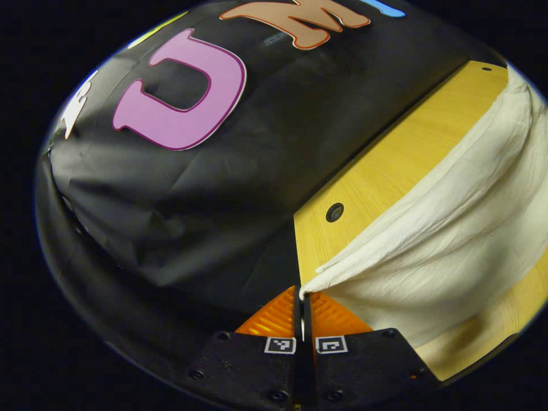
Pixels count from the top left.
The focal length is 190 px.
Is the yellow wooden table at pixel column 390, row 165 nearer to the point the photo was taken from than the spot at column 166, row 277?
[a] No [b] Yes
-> b
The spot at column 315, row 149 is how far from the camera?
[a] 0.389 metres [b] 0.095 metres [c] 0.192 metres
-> a
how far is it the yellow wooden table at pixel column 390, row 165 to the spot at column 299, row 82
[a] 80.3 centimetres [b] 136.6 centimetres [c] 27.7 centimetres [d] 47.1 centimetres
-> c
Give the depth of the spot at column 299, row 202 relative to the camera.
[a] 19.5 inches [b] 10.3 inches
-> a
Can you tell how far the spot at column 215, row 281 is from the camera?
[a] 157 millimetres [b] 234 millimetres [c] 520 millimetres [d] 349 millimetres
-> c
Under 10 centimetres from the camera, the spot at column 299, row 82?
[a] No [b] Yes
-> a
